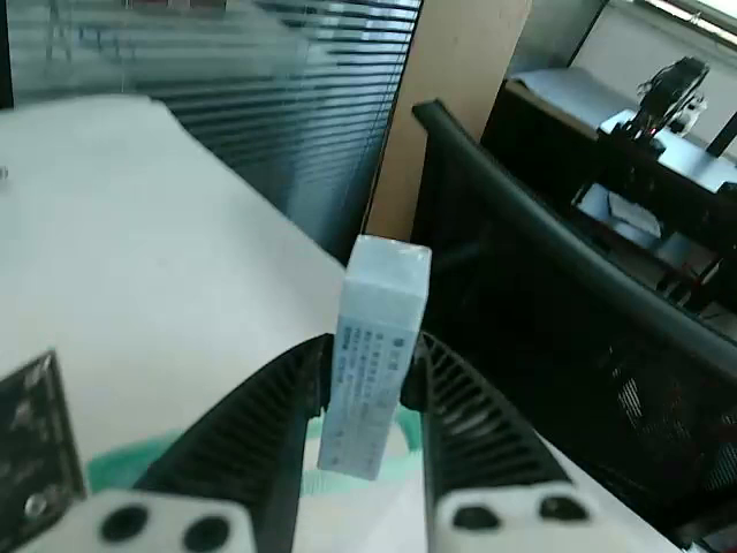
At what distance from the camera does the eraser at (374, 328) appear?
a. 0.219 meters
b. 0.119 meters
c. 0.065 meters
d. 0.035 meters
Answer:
b. 0.119 meters
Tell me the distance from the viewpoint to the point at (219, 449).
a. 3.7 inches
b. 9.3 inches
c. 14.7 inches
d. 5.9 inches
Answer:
a. 3.7 inches
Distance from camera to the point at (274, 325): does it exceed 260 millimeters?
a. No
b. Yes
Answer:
b. Yes
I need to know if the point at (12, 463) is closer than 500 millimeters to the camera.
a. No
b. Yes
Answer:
b. Yes
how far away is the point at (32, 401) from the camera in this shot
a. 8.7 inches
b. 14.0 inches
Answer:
b. 14.0 inches
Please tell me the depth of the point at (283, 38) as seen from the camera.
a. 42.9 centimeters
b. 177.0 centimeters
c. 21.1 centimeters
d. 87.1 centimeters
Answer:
d. 87.1 centimeters
